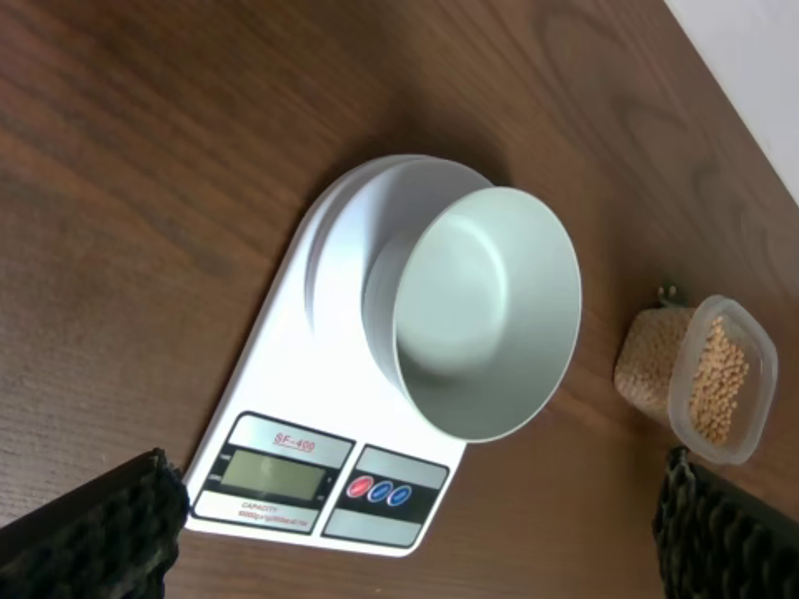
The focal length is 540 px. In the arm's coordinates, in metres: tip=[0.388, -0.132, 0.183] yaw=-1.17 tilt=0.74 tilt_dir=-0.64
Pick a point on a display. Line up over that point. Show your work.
Display: pixel (260, 473)
Spot straight below the gripper: (160, 337)
Gap right in the image ≈ 0.038 m
Gap up in the image ≈ -0.067 m
Image right, in the arm's axes = (cos(yaw), sin(yaw)) = (cos(-1.17), sin(-1.17)) = (0.390, -0.921)
Image up, in the arm's axes = (-sin(yaw), cos(yaw)) = (0.921, 0.390)
Move = gap right × image right + gap up × image up = 0.038 × (0.390, -0.921) + (-0.067) × (0.921, 0.390) = (-0.047, -0.061) m
Goal = tip + move = (0.388, -0.132) + (-0.047, -0.061) = (0.341, -0.193) m
Distance to move = √((-0.047)² + (-0.061)²) = 0.077 m
Lined up already (within 0.02 m)? 0.077 ≥ 0.02, so no
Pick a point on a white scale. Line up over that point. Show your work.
White scale: pixel (323, 468)
Spot straight below the gripper: (160, 337)
Gap right in the image ≈ 0.071 m
Gap up in the image ≈ -0.073 m
Image right, in the arm's axes = (cos(yaw), sin(yaw)) = (cos(-1.17), sin(-1.17)) = (0.390, -0.921)
Image up, in the arm's axes = (-sin(yaw), cos(yaw)) = (0.921, 0.390)
Move = gap right × image right + gap up × image up = 0.071 × (0.390, -0.921) + (-0.073) × (0.921, 0.390) = (-0.040, -0.094) m
Goal = tip + move = (0.388, -0.132) + (-0.040, -0.094) = (0.348, -0.226) m
Distance to move = √((-0.040)² + (-0.094)²) = 0.102 m
Lined up already (within 0.02 m)? 0.102 ≥ 0.02, so no
